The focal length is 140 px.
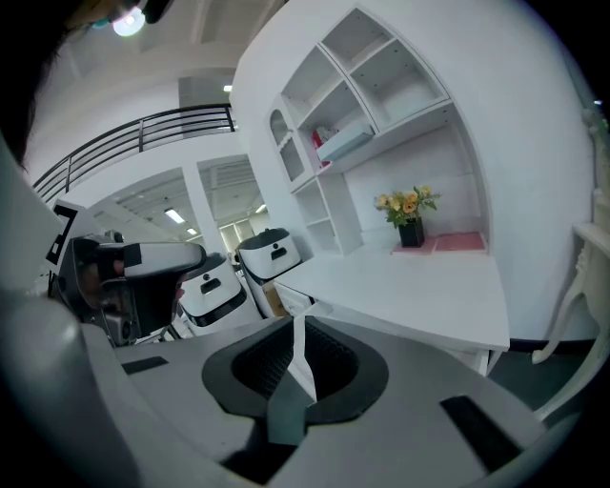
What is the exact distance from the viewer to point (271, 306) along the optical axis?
997 millimetres

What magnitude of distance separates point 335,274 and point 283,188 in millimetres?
1112

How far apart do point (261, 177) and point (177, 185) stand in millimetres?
1505

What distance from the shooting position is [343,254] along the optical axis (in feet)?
2.752

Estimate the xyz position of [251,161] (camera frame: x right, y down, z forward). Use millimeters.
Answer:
(-771, -1171, 1827)

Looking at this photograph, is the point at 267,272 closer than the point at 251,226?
Yes

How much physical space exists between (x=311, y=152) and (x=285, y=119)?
295 mm

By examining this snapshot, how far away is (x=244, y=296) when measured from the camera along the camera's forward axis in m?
1.174

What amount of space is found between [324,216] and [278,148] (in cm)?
61.5

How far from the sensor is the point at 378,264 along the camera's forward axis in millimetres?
584

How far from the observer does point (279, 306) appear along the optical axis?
99.7 centimetres

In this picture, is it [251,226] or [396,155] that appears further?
[251,226]

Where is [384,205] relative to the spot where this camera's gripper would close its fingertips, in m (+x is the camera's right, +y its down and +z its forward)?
(0.320, -0.204, 0.412)

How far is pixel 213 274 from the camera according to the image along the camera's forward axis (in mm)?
973

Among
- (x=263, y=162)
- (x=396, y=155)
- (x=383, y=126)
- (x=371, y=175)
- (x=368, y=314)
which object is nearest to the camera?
(x=368, y=314)

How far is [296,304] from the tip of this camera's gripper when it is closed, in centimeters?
65.0

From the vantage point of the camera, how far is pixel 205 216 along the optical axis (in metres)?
1.603

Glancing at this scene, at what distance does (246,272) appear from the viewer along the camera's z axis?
137.6 cm

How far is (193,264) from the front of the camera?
121mm

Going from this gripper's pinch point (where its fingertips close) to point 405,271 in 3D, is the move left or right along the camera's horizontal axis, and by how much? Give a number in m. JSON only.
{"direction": "right", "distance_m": 0.365}

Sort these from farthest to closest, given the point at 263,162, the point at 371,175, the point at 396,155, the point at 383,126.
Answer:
the point at 263,162 → the point at 371,175 → the point at 396,155 → the point at 383,126

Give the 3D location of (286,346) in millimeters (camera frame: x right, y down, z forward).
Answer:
(-14, 74, 91)

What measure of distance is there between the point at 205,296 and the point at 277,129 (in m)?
1.349

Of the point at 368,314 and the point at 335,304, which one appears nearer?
the point at 368,314

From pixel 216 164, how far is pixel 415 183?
7.710 ft

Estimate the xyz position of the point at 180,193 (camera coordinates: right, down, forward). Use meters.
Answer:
(-2.239, -0.892, 2.042)

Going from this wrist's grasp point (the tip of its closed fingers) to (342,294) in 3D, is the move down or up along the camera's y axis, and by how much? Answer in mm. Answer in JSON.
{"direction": "down", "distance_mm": 127}
